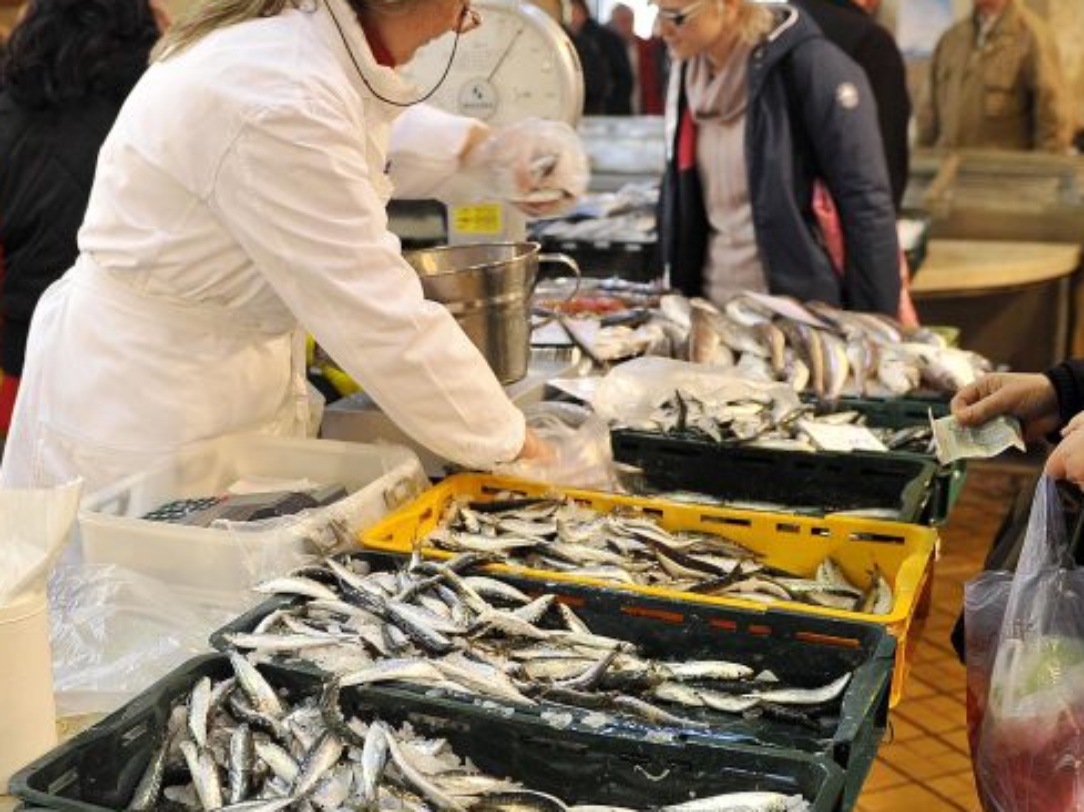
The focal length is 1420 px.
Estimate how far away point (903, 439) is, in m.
3.129
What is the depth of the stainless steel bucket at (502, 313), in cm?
285.4
